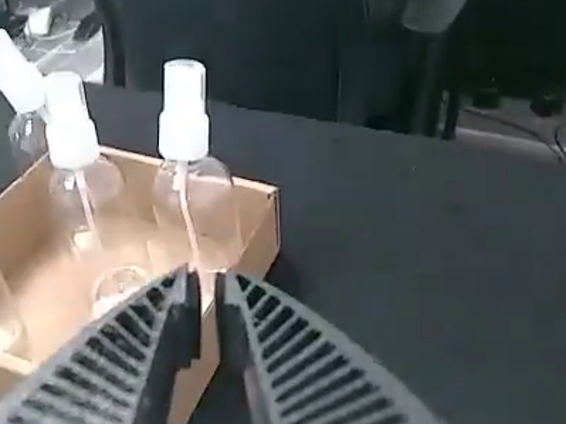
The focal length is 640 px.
farther one between the spot at (383, 244) and the spot at (128, 396): the spot at (383, 244)
nearer item, the spot at (183, 14) vs the spot at (483, 325): the spot at (483, 325)
depth to the spot at (346, 394): 9.5 cm
sensor-to-spot at (426, 16) distance: 65.8 cm
distance the spot at (183, 14) to the spot at (483, 325): 47.4 cm
the spot at (318, 289) depth value: 35.3 cm
